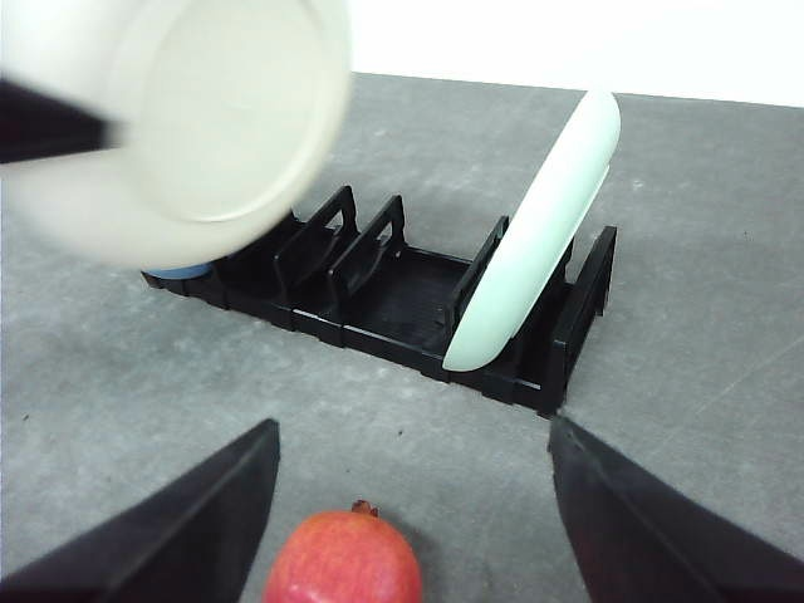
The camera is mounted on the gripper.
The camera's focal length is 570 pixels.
Prompt: wondering how long the white plate at (565, 187) is
Tell me briefly.
Response: Approximately 17.0 centimetres.

Prompt: Distance of the pomegranate from the lens? Tell me briefly.
Response: I'd say 26.3 centimetres.

